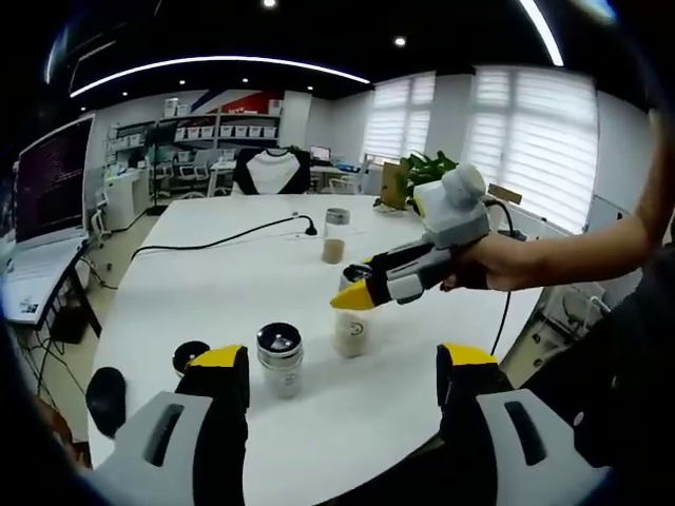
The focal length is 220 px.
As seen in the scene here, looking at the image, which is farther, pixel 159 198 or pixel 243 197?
pixel 159 198

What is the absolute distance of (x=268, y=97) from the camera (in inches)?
154.84

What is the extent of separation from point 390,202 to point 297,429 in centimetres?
116.3

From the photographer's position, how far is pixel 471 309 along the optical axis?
41.5cm

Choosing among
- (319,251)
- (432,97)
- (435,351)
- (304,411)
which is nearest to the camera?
(304,411)

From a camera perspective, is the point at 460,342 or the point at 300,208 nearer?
the point at 460,342

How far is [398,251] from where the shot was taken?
0.892 feet

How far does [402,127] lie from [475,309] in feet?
11.47

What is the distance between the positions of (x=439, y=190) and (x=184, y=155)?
5207mm

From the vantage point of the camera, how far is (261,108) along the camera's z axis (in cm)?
395.4

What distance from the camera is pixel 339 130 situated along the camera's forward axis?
15.489 ft

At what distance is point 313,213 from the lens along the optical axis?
890 millimetres

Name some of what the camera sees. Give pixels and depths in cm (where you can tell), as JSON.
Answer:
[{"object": "white tabletop", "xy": [211, 285], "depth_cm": 36.9}, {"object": "black cable", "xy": [212, 244]}]

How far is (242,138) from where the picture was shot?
13.008 feet

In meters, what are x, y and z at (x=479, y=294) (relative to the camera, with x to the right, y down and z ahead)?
(0.337, 0.110, 0.475)

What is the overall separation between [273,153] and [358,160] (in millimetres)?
3425

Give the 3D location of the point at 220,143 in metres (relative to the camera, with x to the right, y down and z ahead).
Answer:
(-2.631, -2.269, 3.788)

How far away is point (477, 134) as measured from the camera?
2.04 meters
